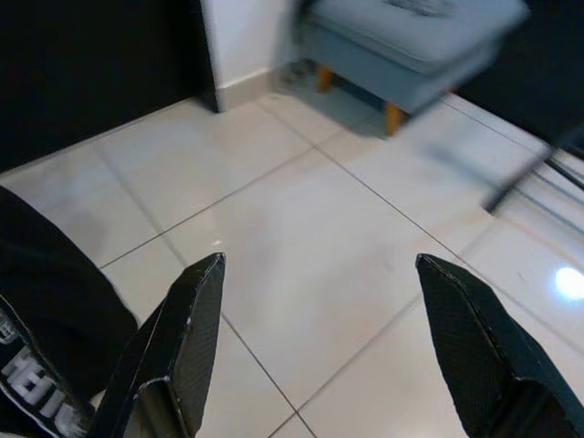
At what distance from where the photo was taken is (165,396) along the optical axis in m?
0.07

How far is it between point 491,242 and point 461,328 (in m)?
1.02

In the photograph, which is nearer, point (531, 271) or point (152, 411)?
point (152, 411)

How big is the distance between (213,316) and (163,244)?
36.40 inches

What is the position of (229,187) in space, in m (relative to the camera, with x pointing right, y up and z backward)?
(-0.180, 0.078, -1.081)

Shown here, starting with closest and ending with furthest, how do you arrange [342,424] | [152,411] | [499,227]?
[152,411] → [342,424] → [499,227]

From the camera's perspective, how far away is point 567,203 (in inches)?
41.93

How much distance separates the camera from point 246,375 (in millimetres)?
799

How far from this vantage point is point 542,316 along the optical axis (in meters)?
0.87

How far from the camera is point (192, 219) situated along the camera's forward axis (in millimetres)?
1012

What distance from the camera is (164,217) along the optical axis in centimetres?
101.6

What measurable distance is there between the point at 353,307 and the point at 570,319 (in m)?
0.50

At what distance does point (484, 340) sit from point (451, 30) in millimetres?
1071

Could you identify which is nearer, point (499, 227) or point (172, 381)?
point (172, 381)

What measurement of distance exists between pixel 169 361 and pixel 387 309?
34.13 inches

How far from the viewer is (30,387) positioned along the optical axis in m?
0.28

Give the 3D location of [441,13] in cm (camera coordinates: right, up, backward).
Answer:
(39.6, 53.4, -98.9)

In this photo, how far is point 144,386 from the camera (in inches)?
2.57

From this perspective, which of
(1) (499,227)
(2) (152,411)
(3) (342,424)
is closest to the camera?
(2) (152,411)

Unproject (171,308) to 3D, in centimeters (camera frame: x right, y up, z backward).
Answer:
(-2.6, -2.0, -8.0)

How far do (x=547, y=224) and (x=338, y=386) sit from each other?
0.73m

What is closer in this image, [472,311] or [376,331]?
[472,311]

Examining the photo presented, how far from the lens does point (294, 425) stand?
750 millimetres
